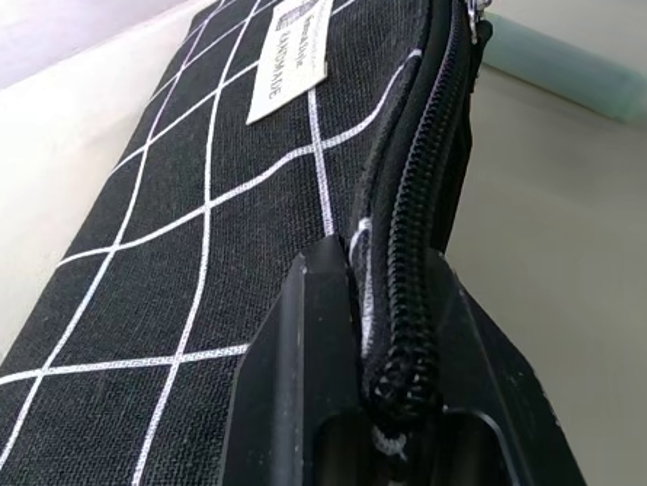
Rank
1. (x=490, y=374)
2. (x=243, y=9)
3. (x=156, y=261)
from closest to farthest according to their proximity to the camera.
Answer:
(x=490, y=374), (x=156, y=261), (x=243, y=9)

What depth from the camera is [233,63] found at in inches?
7.05

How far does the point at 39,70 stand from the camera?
0.249 m

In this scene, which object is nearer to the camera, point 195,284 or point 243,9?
point 195,284

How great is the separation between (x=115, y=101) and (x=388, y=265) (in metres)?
0.195

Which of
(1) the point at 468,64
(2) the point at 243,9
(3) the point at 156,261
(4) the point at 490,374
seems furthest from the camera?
(2) the point at 243,9

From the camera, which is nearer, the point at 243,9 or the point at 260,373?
the point at 260,373

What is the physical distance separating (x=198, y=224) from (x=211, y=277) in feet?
0.063

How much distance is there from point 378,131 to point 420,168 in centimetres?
2.1

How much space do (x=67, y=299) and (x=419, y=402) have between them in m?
0.122

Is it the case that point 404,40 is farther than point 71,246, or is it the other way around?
point 71,246

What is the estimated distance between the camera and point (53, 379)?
135 millimetres

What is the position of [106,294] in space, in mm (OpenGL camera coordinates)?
(-55, -13, -146)

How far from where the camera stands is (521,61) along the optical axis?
0.242 m

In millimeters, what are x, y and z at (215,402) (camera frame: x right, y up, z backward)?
(-20, -30, -107)

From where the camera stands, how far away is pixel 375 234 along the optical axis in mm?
76

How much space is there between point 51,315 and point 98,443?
0.052 meters

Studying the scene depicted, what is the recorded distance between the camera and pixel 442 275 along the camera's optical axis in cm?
7.7

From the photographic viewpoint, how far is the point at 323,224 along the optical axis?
111 mm

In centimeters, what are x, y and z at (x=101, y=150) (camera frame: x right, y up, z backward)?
(-8.3, 3.5, -21.2)

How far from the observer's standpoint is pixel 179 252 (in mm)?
139

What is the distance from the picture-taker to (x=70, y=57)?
0.256 metres

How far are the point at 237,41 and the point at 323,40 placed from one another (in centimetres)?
5.2
